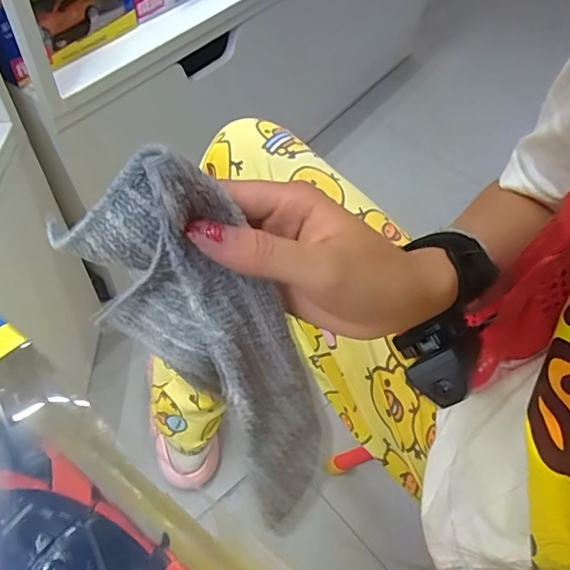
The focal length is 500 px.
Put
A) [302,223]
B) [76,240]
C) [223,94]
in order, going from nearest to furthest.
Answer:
[76,240], [302,223], [223,94]

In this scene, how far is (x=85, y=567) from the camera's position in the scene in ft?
0.694

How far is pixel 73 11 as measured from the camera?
2.346 feet

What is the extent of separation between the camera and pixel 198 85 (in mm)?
882

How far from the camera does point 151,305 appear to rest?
23.7cm

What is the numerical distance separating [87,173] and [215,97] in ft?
0.959

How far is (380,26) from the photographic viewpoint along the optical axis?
4.739ft

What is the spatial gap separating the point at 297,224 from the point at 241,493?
0.683 meters

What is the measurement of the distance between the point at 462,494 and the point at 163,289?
29.5 centimetres

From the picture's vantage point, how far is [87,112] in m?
0.709

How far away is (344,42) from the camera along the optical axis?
1305 mm

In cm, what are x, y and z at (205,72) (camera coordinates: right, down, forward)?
(-13.8, -36.9, 87.9)

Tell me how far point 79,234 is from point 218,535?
2.276 feet

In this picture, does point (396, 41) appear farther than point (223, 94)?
Yes

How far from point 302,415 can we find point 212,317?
0.093 metres

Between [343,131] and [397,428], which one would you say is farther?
[343,131]

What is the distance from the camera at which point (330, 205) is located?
0.235 meters

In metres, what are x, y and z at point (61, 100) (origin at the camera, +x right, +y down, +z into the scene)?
(-0.291, -0.240, 0.659)

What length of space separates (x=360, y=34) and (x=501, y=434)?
127.5cm

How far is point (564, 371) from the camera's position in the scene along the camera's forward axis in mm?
252

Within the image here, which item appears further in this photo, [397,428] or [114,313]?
[397,428]

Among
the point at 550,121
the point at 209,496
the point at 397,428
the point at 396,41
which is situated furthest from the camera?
the point at 396,41

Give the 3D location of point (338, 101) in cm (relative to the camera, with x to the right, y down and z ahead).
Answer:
(14.8, -50.5, 139.1)
